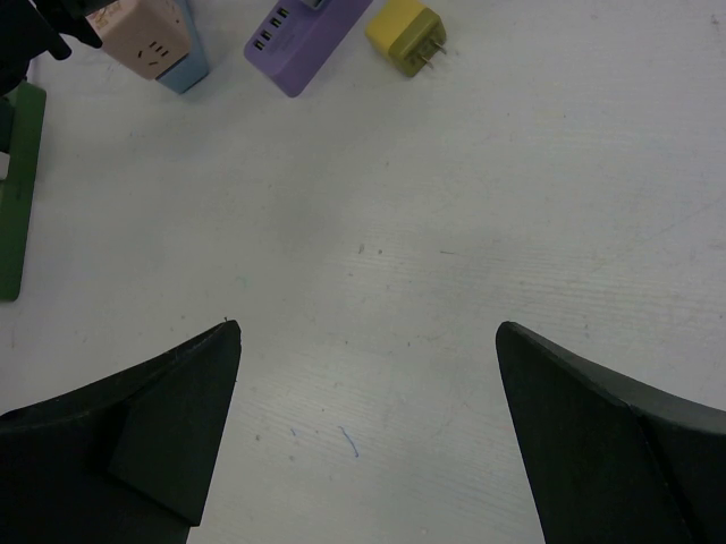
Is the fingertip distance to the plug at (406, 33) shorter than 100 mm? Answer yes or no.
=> no
